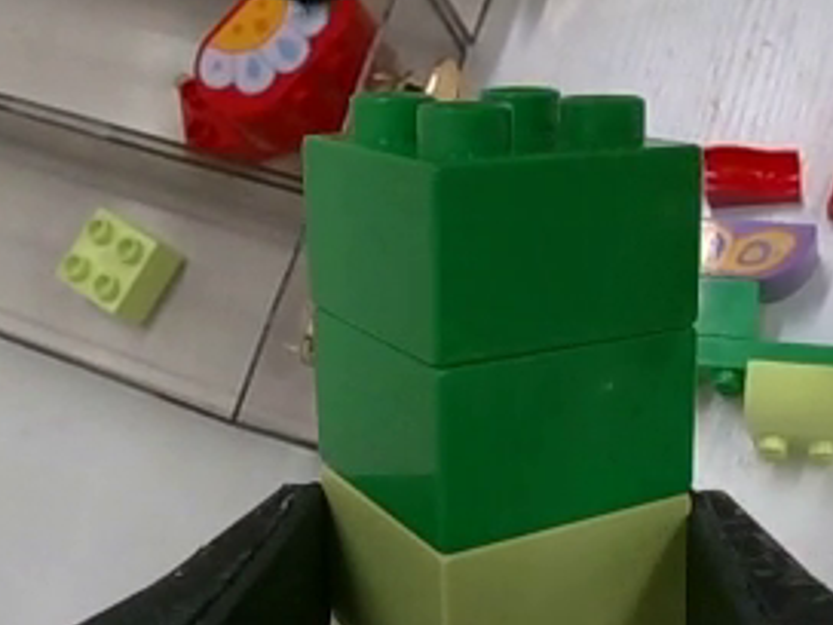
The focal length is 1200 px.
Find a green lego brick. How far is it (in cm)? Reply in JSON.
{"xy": [534, 246], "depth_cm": 11.4}
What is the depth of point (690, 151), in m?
0.121
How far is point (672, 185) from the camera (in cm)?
12.0
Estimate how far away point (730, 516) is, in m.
0.131
